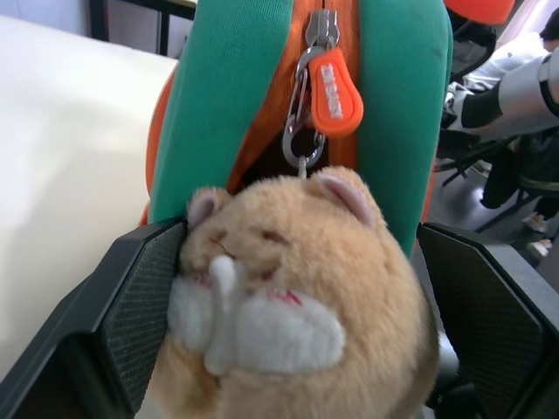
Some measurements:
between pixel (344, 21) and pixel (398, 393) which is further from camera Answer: Comparing pixel (398, 393) and pixel (344, 21), the more distant object is pixel (344, 21).
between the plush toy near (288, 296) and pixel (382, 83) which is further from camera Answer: Comparing pixel (382, 83) and the plush toy near (288, 296), the more distant object is pixel (382, 83).
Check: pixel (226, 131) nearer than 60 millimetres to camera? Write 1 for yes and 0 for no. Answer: 0
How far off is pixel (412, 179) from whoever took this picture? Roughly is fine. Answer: From where the picture was taken, pixel (412, 179) is about 102 millimetres away.
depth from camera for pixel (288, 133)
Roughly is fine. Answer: Pixel (288, 133) is at a depth of 102 millimetres.
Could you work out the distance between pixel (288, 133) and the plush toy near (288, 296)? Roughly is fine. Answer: The 3D distance between pixel (288, 133) and the plush toy near (288, 296) comes to 51 millimetres.
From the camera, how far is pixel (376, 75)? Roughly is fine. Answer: Pixel (376, 75) is at a depth of 100 millimetres.
